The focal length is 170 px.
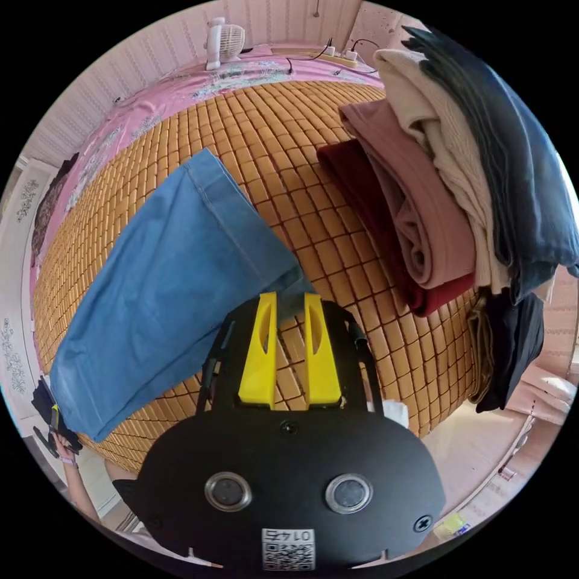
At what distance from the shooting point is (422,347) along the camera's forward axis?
184 mm

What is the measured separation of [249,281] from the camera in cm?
17.9

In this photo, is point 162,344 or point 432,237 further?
point 162,344

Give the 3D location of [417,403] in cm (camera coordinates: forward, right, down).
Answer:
(18.0, 18.9, 16.1)

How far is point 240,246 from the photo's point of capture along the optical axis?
0.181 metres

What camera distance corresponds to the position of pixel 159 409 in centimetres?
17.6

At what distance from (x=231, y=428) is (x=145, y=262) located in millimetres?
242

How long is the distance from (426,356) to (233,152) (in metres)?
0.416

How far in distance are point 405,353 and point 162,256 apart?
341 millimetres

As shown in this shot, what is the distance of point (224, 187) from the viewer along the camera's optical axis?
0.187 m

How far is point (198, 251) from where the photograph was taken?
0.595 ft

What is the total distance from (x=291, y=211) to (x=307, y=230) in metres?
0.031

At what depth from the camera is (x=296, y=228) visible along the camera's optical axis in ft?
0.626

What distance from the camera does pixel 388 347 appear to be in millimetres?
187

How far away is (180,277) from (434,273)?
0.841 ft

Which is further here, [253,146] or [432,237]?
[253,146]

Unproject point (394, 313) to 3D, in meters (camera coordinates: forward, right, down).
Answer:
(0.187, 0.127, 0.022)

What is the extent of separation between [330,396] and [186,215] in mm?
245

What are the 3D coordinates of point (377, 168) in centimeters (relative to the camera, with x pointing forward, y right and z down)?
(13.3, 9.0, -13.3)

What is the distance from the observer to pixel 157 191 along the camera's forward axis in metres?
0.185
